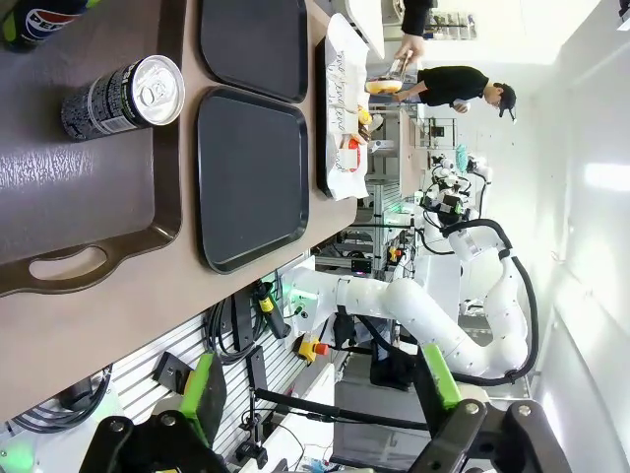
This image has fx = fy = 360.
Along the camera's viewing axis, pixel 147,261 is 37 centimeters out.
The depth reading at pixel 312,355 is 117 centimeters.
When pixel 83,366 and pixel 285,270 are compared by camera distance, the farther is pixel 285,270.
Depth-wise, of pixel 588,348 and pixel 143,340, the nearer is pixel 143,340.
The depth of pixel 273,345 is 99 centimeters.
